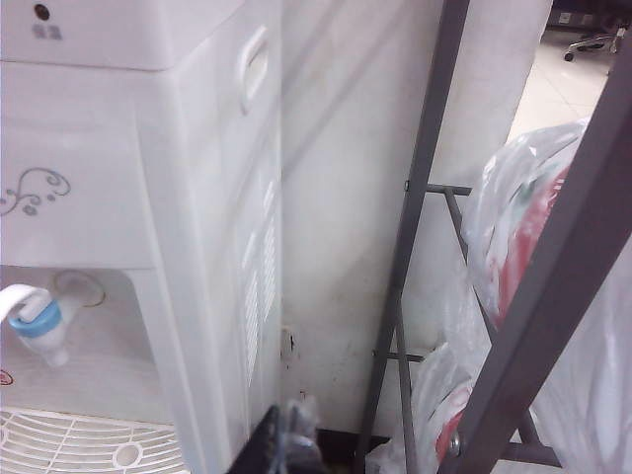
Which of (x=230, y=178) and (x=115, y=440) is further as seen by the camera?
(x=115, y=440)

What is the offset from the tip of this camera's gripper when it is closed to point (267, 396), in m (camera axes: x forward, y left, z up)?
(0.490, 0.062, -0.172)

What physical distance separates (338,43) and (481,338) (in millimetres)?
305

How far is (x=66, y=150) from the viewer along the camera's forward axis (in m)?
0.194

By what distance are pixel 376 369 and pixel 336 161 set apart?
13.11 inches

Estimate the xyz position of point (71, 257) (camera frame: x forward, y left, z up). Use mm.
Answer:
(228, 126, -11)

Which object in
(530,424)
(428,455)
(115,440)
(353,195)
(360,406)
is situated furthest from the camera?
(360,406)

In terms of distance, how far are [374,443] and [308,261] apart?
41.8 cm

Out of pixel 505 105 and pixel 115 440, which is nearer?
pixel 115 440

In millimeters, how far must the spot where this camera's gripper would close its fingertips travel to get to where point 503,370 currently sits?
139

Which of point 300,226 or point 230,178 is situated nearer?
point 230,178

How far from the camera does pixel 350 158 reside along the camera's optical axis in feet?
1.688

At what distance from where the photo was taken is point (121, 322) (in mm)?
312

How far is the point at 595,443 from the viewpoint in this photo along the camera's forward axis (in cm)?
19.0

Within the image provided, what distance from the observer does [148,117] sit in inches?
7.27

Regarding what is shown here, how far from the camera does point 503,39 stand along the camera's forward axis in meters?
0.426

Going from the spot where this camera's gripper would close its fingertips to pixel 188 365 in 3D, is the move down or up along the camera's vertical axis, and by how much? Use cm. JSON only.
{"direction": "down", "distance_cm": 4.5}

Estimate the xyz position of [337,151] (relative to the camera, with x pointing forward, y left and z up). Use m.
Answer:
(0.512, -0.018, 0.096)

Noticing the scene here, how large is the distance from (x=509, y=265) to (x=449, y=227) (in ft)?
0.746

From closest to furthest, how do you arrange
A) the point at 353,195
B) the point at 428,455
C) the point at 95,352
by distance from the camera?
the point at 95,352, the point at 428,455, the point at 353,195

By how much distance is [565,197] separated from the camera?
15.7cm

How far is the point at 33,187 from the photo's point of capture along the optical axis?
205mm

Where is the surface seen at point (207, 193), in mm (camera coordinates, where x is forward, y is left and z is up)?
(241, 61, 23)

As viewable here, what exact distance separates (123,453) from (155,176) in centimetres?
29.4

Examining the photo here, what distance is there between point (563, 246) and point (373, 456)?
0.704 meters

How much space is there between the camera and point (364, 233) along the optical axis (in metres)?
0.571

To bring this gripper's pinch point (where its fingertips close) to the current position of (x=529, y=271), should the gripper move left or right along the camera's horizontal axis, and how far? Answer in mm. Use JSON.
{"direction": "right", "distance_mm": 91}
